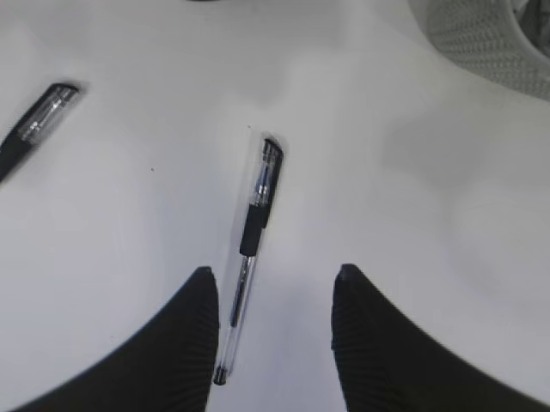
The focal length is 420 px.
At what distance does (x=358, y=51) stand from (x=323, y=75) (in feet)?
0.075

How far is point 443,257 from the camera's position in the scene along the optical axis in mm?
258

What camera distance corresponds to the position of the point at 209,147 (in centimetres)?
23.5

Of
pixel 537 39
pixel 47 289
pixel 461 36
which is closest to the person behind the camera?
pixel 461 36

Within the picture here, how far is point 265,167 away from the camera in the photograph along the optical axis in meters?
0.234

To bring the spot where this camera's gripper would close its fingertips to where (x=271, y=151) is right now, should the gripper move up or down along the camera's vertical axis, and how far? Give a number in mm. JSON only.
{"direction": "up", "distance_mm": 47}

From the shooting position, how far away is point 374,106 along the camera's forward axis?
239mm

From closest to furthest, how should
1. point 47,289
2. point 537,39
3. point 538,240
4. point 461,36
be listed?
1. point 461,36
2. point 537,39
3. point 47,289
4. point 538,240

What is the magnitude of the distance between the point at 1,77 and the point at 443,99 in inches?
9.41

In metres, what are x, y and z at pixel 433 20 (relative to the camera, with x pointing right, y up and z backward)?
(0.080, 0.087, -0.217)

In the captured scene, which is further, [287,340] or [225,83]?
[287,340]

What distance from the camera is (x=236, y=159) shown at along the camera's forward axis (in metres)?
0.237

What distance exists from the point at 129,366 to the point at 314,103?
18.8 centimetres

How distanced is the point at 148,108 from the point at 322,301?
15.1 cm

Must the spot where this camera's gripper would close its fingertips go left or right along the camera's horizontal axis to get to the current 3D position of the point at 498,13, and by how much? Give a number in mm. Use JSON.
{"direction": "right", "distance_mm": 79}

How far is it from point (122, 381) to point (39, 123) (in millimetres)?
194

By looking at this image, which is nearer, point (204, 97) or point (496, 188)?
point (204, 97)

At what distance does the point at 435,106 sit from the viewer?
9.52 inches

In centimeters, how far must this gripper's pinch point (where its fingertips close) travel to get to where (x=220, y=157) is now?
12.7

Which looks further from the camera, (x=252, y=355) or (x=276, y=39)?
(x=252, y=355)

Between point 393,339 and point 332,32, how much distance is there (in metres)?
0.189

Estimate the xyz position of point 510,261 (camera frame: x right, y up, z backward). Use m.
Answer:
(0.144, -0.044, -0.262)

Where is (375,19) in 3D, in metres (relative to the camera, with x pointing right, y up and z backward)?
(0.054, 0.093, -0.231)

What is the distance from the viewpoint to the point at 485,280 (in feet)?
0.864

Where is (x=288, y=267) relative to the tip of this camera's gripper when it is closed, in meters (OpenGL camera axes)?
(0.008, -0.021, -0.130)

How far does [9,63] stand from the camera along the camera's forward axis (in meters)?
0.219

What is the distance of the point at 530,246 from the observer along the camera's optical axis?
10.30 inches
